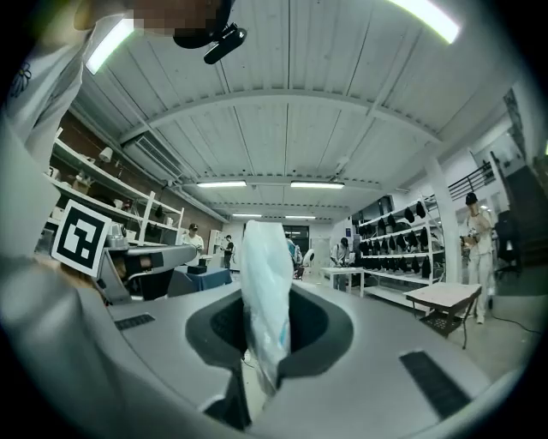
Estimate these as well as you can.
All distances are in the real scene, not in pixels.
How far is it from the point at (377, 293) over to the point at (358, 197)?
2.85 m
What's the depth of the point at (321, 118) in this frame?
1.50 m
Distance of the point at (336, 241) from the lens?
5.65 m
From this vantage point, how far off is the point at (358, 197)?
3.74 m
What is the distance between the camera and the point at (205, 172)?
2.85 m
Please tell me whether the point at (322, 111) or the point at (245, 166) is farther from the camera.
the point at (245, 166)
